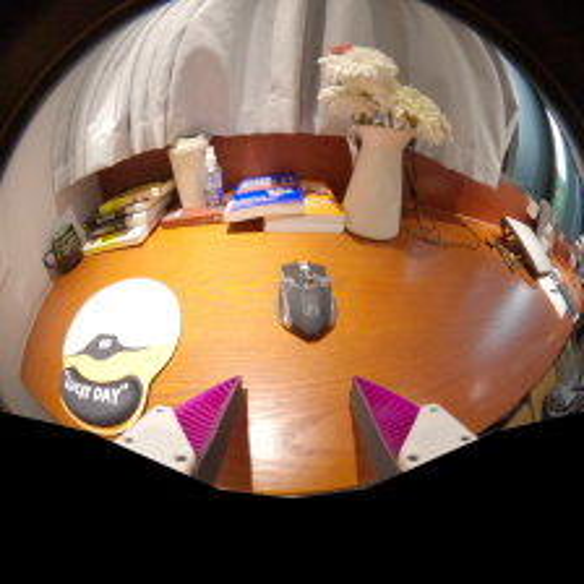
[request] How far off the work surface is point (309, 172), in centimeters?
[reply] approx. 6.6 cm
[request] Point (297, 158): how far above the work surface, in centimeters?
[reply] approx. 10.4 cm
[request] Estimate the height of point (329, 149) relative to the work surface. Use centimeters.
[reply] approx. 13.3 cm
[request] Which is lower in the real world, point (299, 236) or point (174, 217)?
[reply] point (299, 236)
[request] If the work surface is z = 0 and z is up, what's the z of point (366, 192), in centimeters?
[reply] approx. 8.8 cm
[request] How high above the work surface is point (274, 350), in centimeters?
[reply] approx. 0.0 cm
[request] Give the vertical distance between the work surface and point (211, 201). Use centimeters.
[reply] approx. 4.5 cm
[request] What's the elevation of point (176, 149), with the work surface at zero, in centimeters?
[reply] approx. 17.2 cm
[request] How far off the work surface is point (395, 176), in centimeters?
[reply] approx. 12.8 cm
